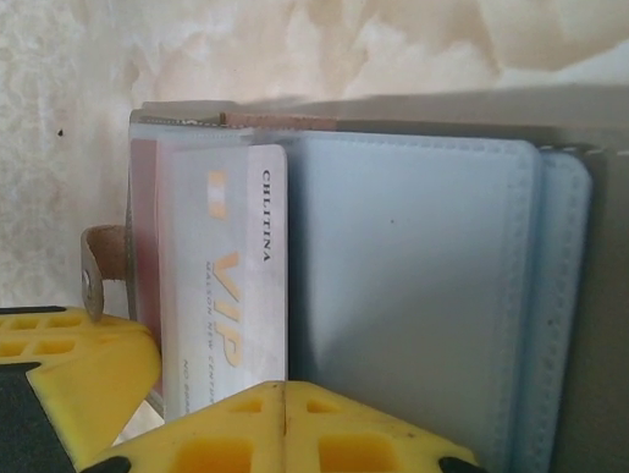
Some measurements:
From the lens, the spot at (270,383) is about 8.9cm away.
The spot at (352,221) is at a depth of 8.4cm.
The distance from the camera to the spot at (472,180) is 6.8cm.
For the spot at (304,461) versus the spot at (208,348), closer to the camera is the spot at (304,461).
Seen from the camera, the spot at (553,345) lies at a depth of 6.7cm.
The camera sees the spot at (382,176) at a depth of 7.9cm.
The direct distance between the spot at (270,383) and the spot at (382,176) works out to 4.3cm.
